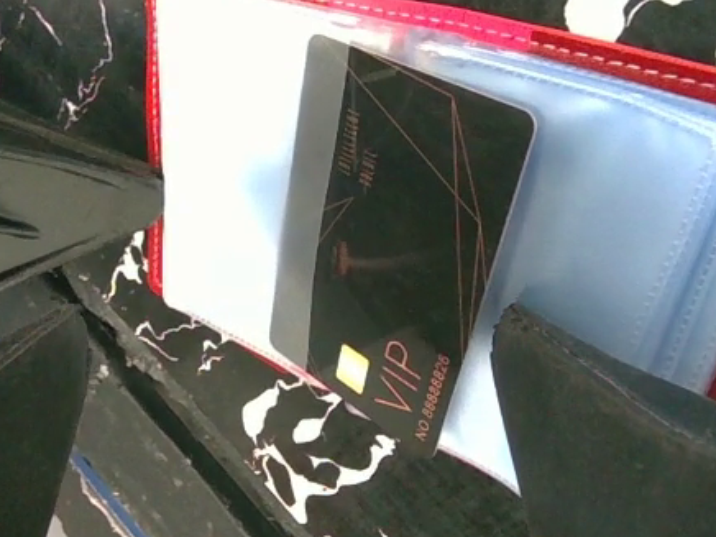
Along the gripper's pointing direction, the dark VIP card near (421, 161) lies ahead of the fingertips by 0.8 inches.
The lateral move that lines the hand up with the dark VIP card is 1.0 inches to the right.
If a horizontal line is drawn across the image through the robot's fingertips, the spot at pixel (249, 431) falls below it.
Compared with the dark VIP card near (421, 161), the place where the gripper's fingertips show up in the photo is lower.
